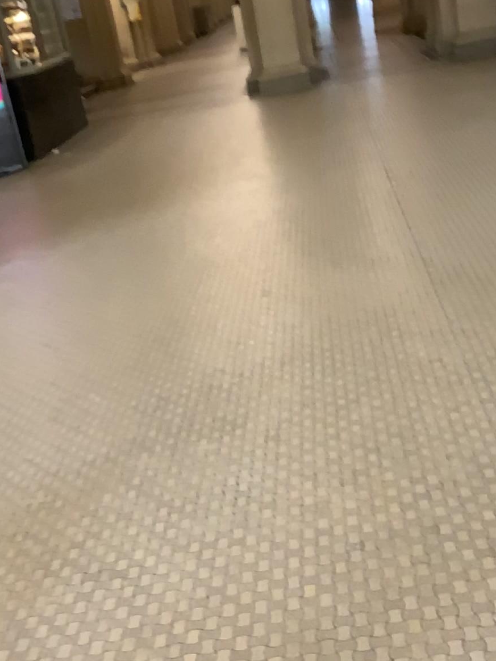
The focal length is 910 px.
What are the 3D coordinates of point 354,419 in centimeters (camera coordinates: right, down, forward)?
(35, 29, 304)

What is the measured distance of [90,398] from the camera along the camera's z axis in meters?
3.59

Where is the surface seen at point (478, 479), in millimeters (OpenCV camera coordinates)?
(642, 415, 2583)

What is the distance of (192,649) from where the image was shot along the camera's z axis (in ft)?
7.04

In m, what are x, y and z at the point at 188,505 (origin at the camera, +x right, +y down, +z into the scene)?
(-0.18, 0.51, 2.72)

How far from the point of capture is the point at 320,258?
4686 millimetres

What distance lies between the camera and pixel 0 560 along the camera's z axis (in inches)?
103

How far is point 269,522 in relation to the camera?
2.57m

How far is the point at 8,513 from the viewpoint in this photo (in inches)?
113

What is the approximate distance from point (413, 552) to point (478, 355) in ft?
3.84

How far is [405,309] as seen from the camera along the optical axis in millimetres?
3861

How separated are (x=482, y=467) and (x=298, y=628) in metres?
0.79

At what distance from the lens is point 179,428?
321 cm

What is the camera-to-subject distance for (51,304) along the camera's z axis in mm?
4782
